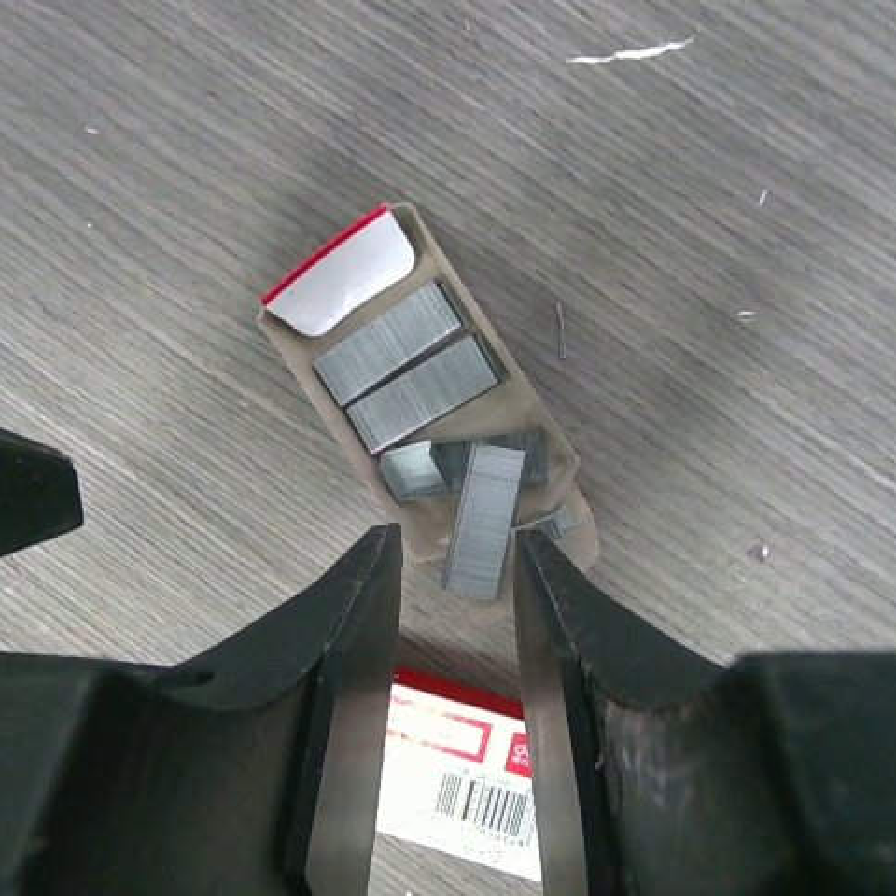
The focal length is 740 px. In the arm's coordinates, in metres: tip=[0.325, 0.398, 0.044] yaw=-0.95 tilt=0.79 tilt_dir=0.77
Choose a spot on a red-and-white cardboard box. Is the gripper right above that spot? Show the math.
Red-and-white cardboard box: at (458, 794)
Where the gripper would land: (465, 530)
Error right in the image ≈ -0.001 m
Error up in the image ≈ -0.062 m
Image right, in the arm's axes = (cos(yaw), sin(yaw)) = (cos(-0.95), sin(-0.95)) = (0.582, -0.813)
Image up, in the arm's axes = (-sin(yaw), cos(yaw)) = (0.813, 0.582)
Move = error right × image right + error up × image up = -0.001 × (0.582, -0.813) + (-0.062) × (0.813, 0.582) = (-0.051, -0.035) m
New position = tip + move = (0.325, 0.398) + (-0.051, -0.035) = (0.274, 0.363) m
Length of the move = √((-0.051)² + (-0.035)²) = 0.062 m
Lined up (within 0.02 m)? 0.062 ≥ 0.02, so no
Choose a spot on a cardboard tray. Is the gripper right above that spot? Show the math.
Cardboard tray: at (506, 409)
Where the gripper would land: (465, 530)
Error right in the image ≈ 0.008 m
Error up in the image ≈ 0.027 m
Image right, in the arm's axes = (cos(yaw), sin(yaw)) = (cos(-0.95), sin(-0.95)) = (0.582, -0.813)
Image up, in the arm's axes = (-sin(yaw), cos(yaw)) = (0.813, 0.582)
Move = error right × image right + error up × image up = 0.008 × (0.582, -0.813) + 0.027 × (0.813, 0.582) = (0.027, 0.009) m
New position = tip + move = (0.325, 0.398) + (0.027, 0.009) = (0.352, 0.407) m
Length of the move = √(0.027² + 0.009²) = 0.028 m
Lined up (within 0.02 m)? 0.028 ≥ 0.02, so no
